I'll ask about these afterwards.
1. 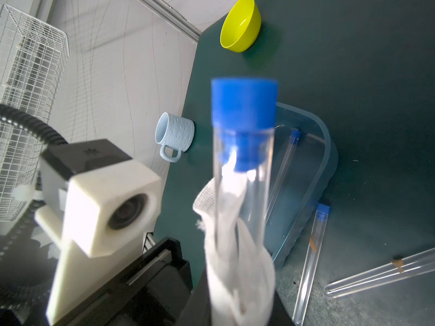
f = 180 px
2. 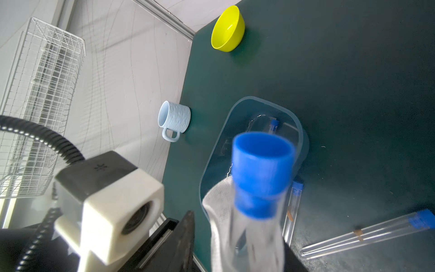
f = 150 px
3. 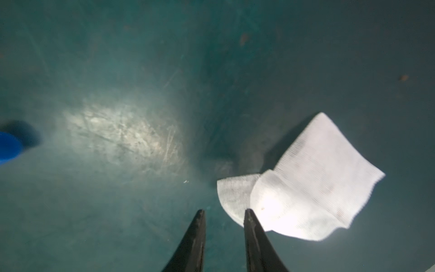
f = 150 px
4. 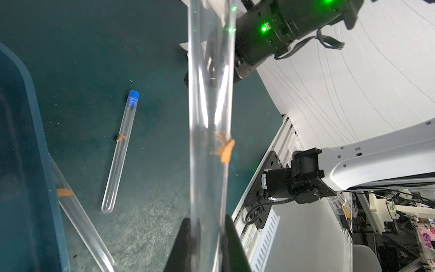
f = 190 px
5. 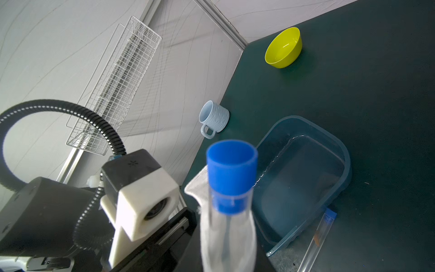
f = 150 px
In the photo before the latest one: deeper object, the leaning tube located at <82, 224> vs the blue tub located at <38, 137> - the leaning tube
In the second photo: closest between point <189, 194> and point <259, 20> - point <259, 20>
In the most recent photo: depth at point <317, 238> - 10.2 inches
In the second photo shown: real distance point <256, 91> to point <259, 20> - 7.7 inches
